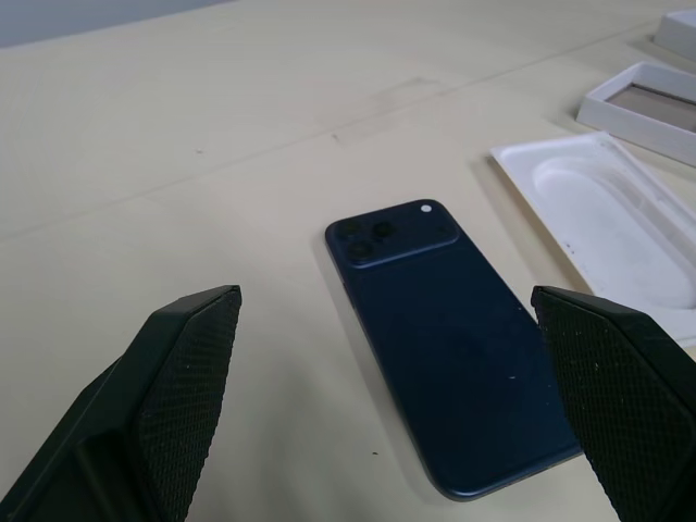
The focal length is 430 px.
Checking: how far is the phone at (x=440, y=334) from my camera right now? Reply in plain English. -> 189 millimetres.
Would pixel (x=361, y=479) be more than 100 millimetres from the camera in this shot? Answer yes or no. -> Yes.
Is pixel (x=4, y=235) more distant from the camera than 200 millimetres? Answer yes or no. -> Yes.
Camera-to-pixel (x=191, y=432) range? Reply in plain English. -> Maybe 72 millimetres.
